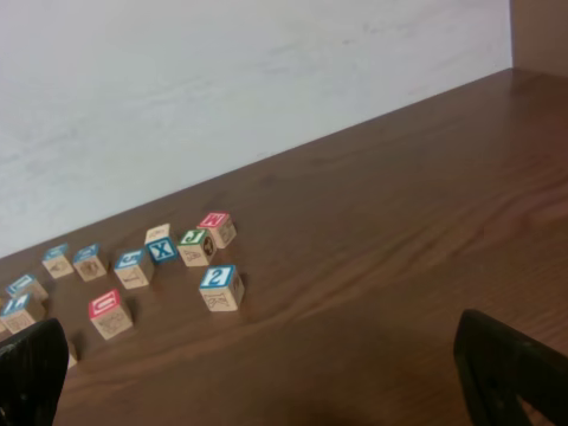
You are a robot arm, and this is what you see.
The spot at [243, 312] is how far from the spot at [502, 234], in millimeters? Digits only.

237

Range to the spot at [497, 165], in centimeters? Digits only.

43.9

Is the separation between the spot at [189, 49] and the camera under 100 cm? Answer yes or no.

Yes

